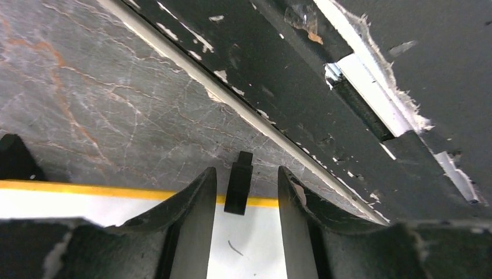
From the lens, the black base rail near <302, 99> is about 14.4 cm away.
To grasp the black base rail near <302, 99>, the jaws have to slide right.
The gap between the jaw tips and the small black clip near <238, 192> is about 1.4 cm.
